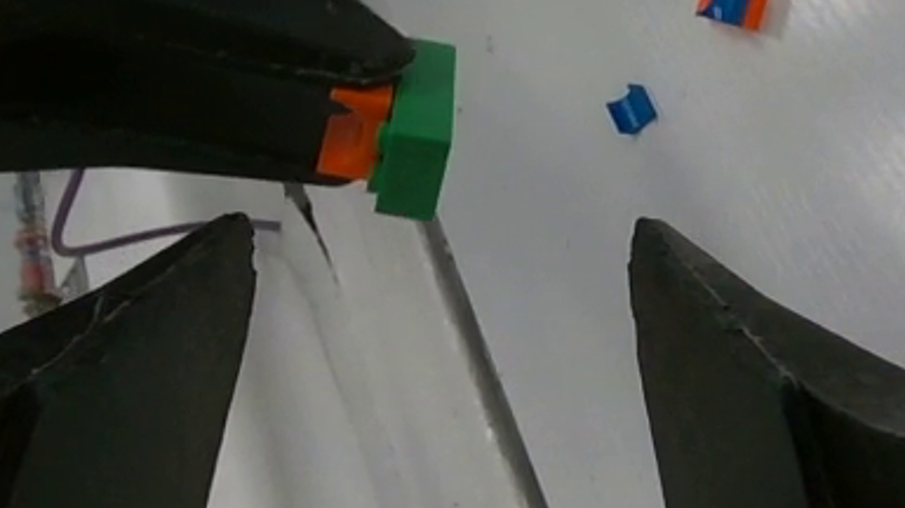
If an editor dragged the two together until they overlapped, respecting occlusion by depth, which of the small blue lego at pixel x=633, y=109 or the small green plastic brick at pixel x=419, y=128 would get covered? the small blue lego
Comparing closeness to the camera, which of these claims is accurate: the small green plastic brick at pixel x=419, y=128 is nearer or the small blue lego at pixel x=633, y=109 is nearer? the small green plastic brick is nearer
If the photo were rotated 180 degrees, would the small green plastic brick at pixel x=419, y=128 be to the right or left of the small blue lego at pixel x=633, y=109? right
